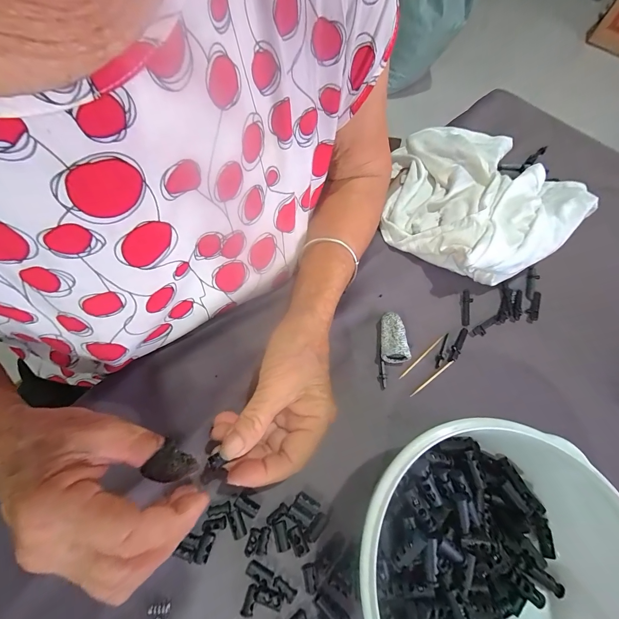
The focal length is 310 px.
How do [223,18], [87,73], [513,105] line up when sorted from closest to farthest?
1. [87,73]
2. [223,18]
3. [513,105]

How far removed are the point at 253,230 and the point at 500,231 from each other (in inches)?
9.05

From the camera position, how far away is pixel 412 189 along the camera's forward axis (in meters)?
0.341

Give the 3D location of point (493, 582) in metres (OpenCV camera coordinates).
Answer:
(0.119, 0.176, 0.202)

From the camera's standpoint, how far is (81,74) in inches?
4.94

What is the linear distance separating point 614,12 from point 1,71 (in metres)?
2.128

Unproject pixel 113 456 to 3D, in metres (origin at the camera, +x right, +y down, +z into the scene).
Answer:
(-0.109, 0.082, 0.178)

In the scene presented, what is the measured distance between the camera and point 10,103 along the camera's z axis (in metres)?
0.120

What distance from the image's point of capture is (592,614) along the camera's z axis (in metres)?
0.195

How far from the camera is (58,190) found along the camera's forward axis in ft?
0.477

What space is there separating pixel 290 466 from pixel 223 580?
10.0 cm

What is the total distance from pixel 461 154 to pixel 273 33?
0.269m

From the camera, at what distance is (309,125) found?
0.217 meters

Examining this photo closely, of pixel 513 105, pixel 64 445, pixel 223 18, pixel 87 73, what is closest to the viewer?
pixel 87 73

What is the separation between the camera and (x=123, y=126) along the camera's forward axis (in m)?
0.139

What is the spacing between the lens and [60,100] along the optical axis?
0.411 feet

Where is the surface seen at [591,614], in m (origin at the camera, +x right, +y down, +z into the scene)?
(0.177, 0.190, 0.195)

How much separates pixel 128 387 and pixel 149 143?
20.5 centimetres

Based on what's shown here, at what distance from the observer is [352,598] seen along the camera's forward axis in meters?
0.220

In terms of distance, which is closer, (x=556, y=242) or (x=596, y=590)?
(x=596, y=590)

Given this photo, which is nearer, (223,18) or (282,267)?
(223,18)

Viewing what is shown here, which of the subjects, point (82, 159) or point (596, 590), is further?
point (596, 590)

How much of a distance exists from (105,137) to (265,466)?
0.677ft
